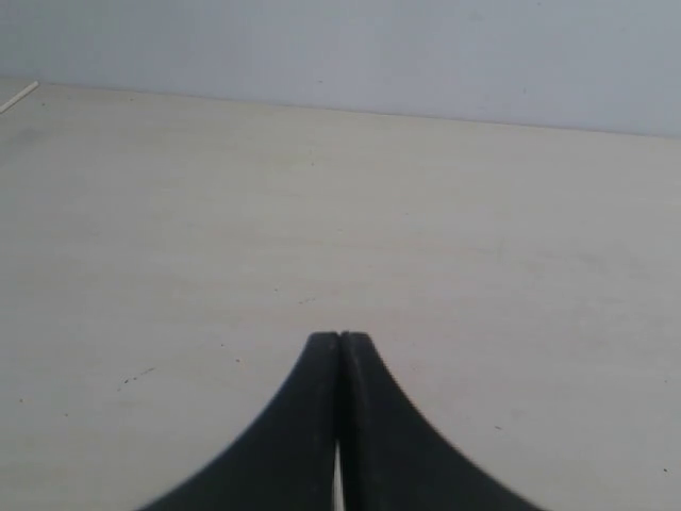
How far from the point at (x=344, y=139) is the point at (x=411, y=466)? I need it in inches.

Around 22.2 inches, point to point.

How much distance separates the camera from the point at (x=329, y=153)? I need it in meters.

That's 0.580 meters.

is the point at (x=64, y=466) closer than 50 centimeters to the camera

Yes

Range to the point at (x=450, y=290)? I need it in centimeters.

Estimated at 40.6 centimeters.

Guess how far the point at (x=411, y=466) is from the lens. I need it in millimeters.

I'd say 68 millimeters.

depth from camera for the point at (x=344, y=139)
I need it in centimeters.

The depth is 61.4 centimeters.

